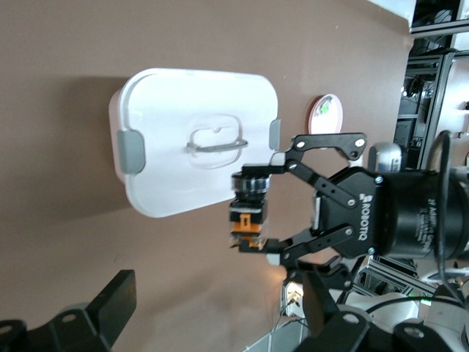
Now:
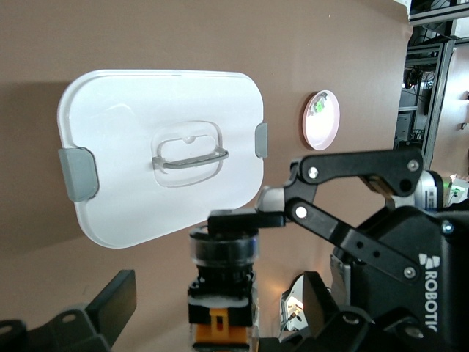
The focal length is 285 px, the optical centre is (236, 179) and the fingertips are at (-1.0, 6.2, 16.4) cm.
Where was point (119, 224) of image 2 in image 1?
[158, 196]
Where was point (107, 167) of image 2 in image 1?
[152, 148]
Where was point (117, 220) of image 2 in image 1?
[157, 192]
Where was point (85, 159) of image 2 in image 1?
[137, 140]
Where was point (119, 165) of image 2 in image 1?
[161, 147]
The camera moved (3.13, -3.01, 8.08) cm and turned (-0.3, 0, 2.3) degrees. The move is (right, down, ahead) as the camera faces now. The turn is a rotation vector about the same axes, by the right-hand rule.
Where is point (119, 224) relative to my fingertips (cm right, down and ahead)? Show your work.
In image 1: (158, 196)
Lens distortion: small
Corrected for the turn = (158, 196) rotated by (0.3, 0, -2.3) degrees = (159, 198)
Shift in x = 159 - 119 = 40 px
Pixels from centre = 159 - 236 = -77 px
Depth = (focal length · move right - pixels from centre · move ahead) / shift = (285 · 3.13 - (-77) · 8.08) / 40 = (892.05 - (-622.16)) / 40 = 1514.21 / 40 = 37.9 cm
Right of the camera ≈ -15.7 cm
Down from the camera ≈ 6.1 cm
Offset = (right, down, depth) - fingertips = (-15.7, 6.1, 37.9) - (-1.0, 6.2, 16.4) = (-14.7, -0.1, 21.5) cm
Between the fingers? no
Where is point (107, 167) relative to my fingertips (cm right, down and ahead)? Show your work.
In image 1: (152, 148)
Lens distortion: small
Corrected for the turn = (152, 148) rotated by (0.3, 0, -2.3) degrees = (151, 150)
Shift in x = 151 - 107 = 44 px
Pixels from centre = 151 - 236 = -85 px
Depth = (focal length · move right - pixels from centre · move ahead) / shift = (285 · 3.13 - (-85) · 8.08) / 44 = (892.05 - (-686.8)) / 44 = 1578.85 / 44 = 35.9 cm
Right of the camera ≈ -16.4 cm
Down from the camera ≈ -1.5 cm
Offset = (right, down, depth) - fingertips = (-16.4, -1.5, 35.9) - (-1.0, 6.2, 16.4) = (-15.4, -7.7, 19.5) cm
Between the fingers? no
